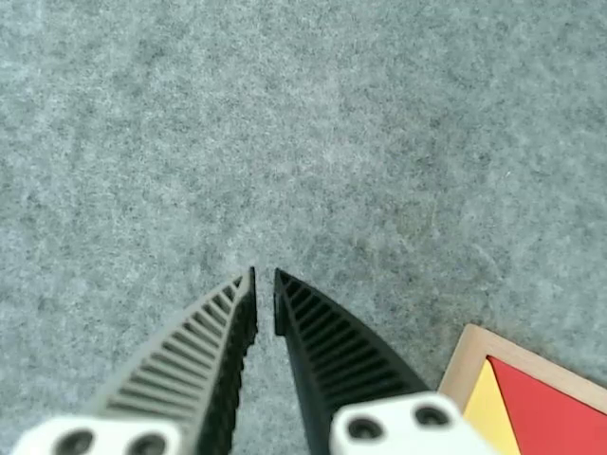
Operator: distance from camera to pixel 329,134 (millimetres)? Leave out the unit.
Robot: 187
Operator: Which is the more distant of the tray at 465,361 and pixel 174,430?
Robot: tray at 465,361
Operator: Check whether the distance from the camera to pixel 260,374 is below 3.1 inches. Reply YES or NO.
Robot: NO
